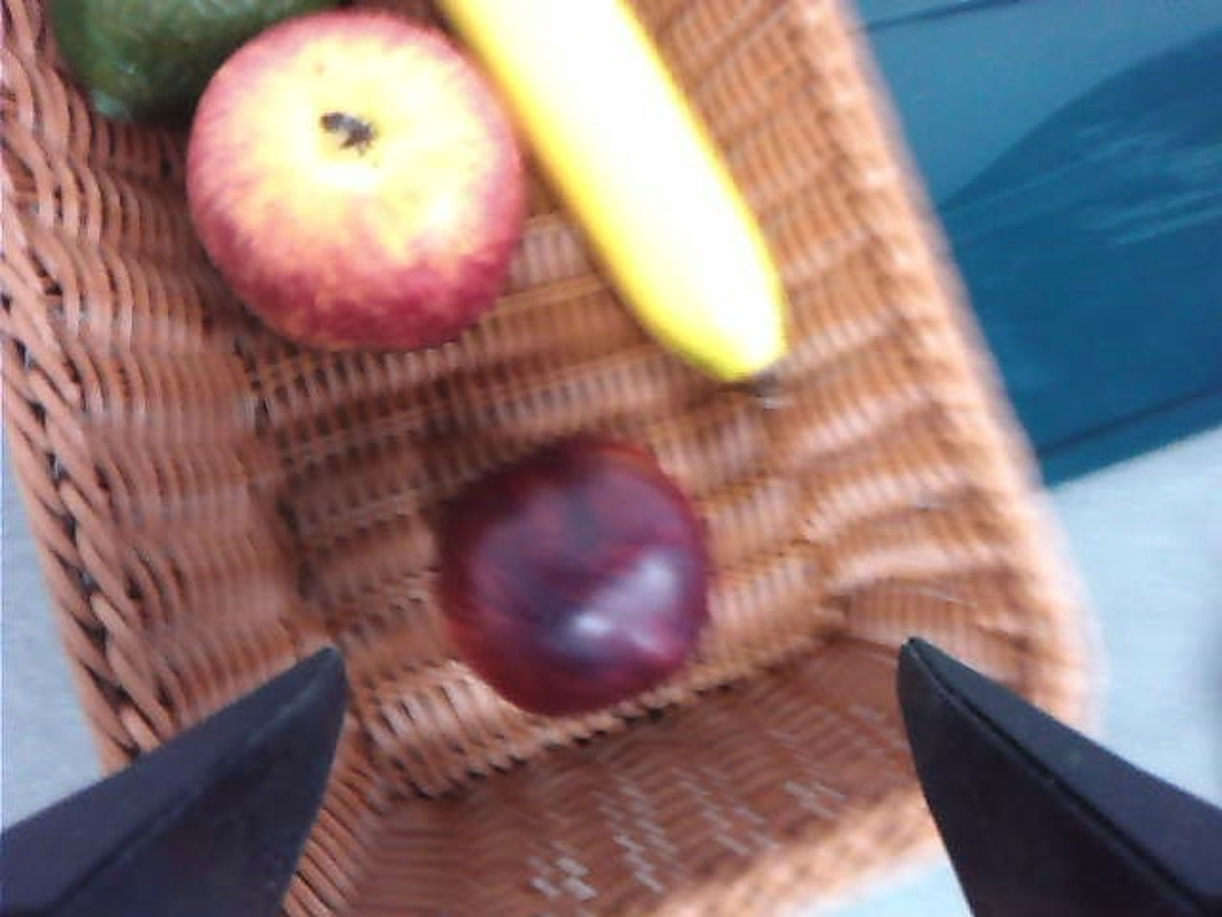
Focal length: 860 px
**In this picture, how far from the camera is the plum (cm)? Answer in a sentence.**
The camera is 17.0 cm from the plum.

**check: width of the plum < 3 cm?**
no

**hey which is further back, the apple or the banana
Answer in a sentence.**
That's the banana.

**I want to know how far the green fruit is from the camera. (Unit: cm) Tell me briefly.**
Maybe 19.0 cm.

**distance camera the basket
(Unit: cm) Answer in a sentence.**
Its depth is about 21.2 cm.

